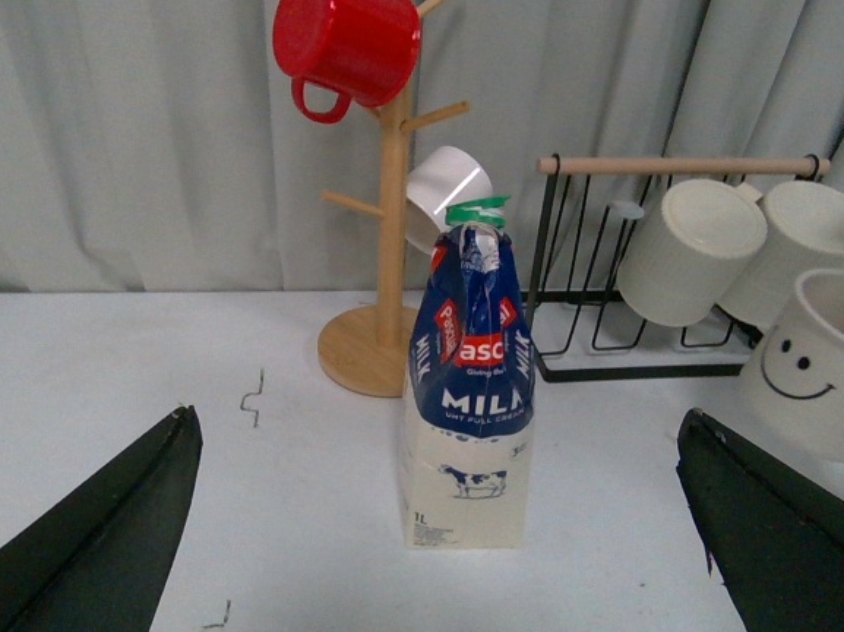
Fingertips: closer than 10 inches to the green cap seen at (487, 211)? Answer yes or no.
Yes.
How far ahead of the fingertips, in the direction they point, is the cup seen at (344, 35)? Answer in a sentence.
Counting only the direction the gripper points, the cup seen at (344, 35) is ahead of the jaw tips by 29.1 centimetres.
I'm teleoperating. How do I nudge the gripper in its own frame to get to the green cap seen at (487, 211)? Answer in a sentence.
Move the gripper 4.8 centimetres right, 4.3 centimetres down and 19.6 centimetres forward.
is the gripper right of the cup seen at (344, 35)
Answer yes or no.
Yes.
